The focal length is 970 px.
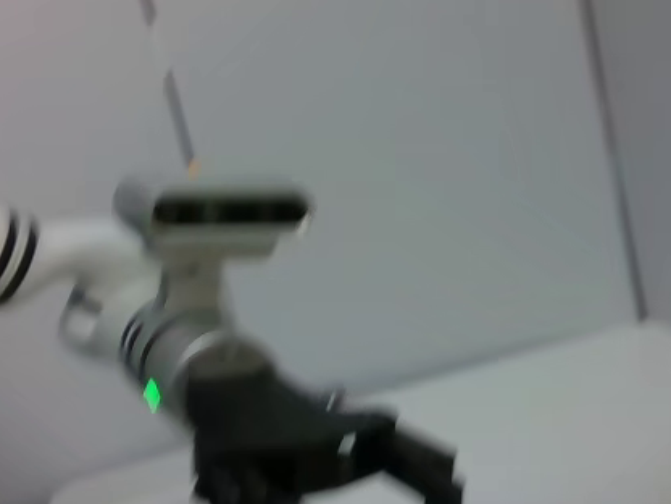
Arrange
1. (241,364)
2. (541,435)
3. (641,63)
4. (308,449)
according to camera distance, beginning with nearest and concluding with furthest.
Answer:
(308,449), (241,364), (541,435), (641,63)

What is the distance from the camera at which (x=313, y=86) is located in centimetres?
90.0

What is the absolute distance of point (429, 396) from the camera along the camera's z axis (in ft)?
2.958

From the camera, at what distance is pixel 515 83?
936 millimetres

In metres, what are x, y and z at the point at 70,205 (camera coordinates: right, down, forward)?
(-0.230, -0.040, 0.875)

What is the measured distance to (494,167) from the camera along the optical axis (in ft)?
3.097

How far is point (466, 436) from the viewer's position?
786 millimetres

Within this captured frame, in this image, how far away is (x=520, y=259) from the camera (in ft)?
3.159

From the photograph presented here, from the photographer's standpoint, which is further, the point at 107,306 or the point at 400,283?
the point at 400,283

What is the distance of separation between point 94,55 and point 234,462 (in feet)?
1.735

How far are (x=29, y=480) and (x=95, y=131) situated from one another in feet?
1.041

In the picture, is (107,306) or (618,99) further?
(618,99)

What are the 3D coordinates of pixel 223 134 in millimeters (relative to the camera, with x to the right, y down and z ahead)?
(-100, -105, 891)

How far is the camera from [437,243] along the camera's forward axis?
945 millimetres

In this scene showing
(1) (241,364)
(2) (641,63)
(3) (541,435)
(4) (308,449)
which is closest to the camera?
(4) (308,449)

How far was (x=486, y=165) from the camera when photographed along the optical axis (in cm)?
94.2

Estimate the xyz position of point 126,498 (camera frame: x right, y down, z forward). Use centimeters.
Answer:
(-17.2, 20.4, 82.6)

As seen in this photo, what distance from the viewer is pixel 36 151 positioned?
0.863m

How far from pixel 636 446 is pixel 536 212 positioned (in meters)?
0.321

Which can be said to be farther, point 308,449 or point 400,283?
point 400,283

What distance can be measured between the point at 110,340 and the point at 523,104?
1.732 feet

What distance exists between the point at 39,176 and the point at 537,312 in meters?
0.486

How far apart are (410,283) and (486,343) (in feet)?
0.335
